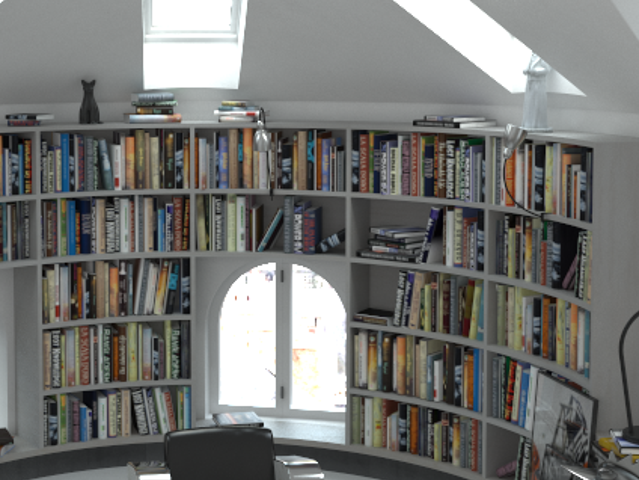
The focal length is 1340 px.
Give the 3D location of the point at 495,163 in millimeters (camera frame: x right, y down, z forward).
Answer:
(925, -409, 7222)

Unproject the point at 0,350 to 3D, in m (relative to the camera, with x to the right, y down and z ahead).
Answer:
(-1.92, 0.67, 7.99)

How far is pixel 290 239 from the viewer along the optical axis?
26.1 feet

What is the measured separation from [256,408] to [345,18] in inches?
106

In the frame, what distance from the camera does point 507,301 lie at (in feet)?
24.0

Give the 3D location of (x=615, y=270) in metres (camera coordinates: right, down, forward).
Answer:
(1.37, 0.14, 6.46)

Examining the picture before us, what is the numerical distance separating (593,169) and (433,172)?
1.25 meters

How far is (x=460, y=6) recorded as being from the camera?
280 inches

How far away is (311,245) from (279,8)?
1468 mm

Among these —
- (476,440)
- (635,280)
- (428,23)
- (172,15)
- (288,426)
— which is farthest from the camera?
(172,15)

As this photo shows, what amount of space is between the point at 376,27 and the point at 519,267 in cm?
148

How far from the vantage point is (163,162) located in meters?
7.91

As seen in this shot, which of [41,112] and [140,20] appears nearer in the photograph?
[140,20]

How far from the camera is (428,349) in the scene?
7722mm

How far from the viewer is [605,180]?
6.39m

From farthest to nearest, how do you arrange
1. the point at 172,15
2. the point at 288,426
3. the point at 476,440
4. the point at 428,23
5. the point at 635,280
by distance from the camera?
the point at 172,15 > the point at 288,426 > the point at 476,440 > the point at 428,23 > the point at 635,280

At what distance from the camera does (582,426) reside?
6564 mm

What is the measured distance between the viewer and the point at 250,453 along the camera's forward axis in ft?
20.7

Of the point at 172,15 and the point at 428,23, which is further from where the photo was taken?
the point at 172,15

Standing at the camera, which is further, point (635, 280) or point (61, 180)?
point (61, 180)

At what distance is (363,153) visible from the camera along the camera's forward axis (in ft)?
25.4

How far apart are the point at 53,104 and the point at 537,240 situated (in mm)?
2957

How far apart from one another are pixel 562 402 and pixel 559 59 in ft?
5.46
